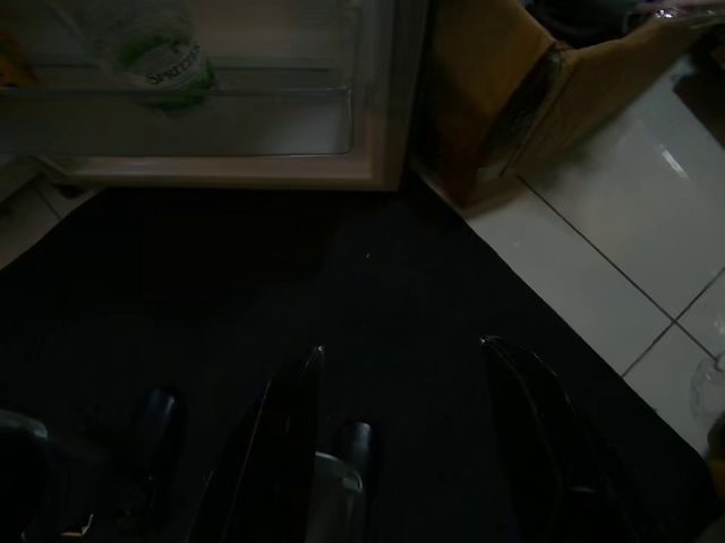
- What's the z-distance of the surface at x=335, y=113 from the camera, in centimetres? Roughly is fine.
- 36 cm.
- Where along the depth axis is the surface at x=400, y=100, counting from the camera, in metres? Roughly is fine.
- 0.46 m.
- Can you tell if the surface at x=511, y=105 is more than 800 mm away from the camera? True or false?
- False.
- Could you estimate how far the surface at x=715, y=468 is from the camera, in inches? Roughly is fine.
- 24 in.
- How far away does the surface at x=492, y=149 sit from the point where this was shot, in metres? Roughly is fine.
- 0.53 m.
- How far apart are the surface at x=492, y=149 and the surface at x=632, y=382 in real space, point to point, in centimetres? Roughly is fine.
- 41 cm.
